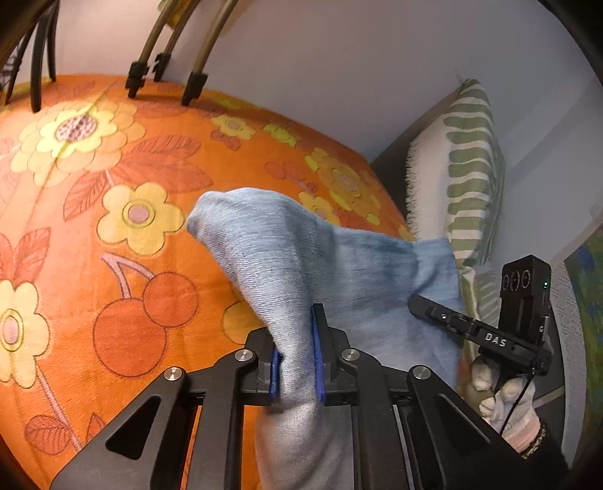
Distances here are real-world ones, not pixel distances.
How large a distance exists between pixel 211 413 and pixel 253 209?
0.299ft

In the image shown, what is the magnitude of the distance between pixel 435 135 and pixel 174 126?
1.747ft

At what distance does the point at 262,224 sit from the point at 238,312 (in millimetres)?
71

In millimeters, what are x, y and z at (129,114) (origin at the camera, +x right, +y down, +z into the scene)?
(-185, -150, 171)

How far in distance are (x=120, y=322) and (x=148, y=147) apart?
0.520ft

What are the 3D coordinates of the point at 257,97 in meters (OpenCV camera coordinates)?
(-0.071, -0.272, 0.343)

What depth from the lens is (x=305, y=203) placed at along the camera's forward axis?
264 millimetres

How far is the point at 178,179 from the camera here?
0.571 feet

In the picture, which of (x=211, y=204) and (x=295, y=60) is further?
(x=295, y=60)

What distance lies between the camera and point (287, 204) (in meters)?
0.12

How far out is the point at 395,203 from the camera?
0.52 metres

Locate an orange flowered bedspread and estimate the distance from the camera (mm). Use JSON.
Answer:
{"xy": [113, 241], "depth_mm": 116}

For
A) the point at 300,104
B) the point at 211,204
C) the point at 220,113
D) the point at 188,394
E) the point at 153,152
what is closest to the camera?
the point at 188,394

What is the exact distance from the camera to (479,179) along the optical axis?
1.232ft

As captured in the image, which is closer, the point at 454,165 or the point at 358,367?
the point at 358,367

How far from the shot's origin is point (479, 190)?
1.249 feet

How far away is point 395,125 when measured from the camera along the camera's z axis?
18.92 inches

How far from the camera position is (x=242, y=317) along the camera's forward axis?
148 millimetres
